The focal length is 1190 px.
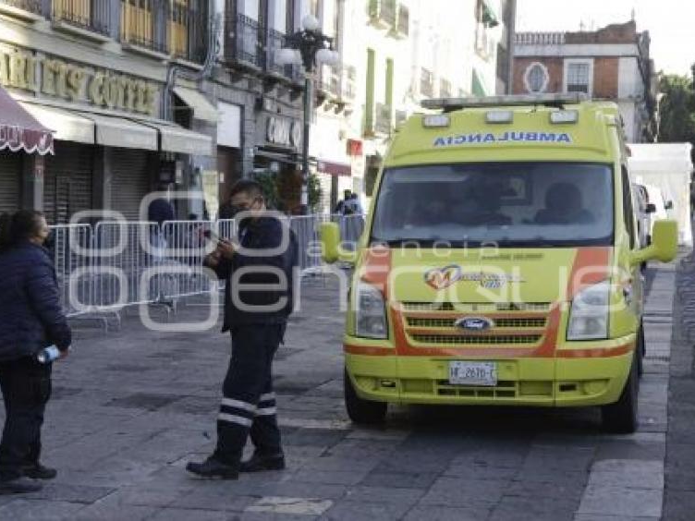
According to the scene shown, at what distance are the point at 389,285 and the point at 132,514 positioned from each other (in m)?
2.67

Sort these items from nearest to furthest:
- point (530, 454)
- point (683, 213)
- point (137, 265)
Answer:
1. point (530, 454)
2. point (137, 265)
3. point (683, 213)

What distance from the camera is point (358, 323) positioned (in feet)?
26.8

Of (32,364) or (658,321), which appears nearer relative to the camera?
(32,364)

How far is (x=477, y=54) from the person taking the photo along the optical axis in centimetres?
5575

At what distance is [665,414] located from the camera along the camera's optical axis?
359 inches

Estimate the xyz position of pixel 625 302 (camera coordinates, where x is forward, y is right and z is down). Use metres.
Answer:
(8.09, 1.88, 0.28)

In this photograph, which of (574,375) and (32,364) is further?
(574,375)

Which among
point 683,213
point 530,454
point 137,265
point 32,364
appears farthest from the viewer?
point 683,213

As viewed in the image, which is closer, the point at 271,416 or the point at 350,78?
the point at 271,416

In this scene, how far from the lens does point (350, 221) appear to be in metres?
22.1

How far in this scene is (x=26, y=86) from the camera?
1833cm

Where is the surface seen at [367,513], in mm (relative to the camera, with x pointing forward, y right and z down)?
(6217, 104, 1320)

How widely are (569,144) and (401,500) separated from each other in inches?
143

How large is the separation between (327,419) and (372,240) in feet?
4.51

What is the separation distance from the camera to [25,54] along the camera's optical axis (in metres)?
18.3

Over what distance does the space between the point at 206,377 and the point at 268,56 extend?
1852 centimetres

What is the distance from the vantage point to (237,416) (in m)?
6.80

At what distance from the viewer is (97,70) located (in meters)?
20.6

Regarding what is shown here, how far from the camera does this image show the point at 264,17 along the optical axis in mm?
28396

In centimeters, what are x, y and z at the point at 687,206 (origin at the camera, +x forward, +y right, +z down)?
(3597, 1022, -163)

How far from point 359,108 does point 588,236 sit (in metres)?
29.6

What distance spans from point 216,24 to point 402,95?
1782 centimetres
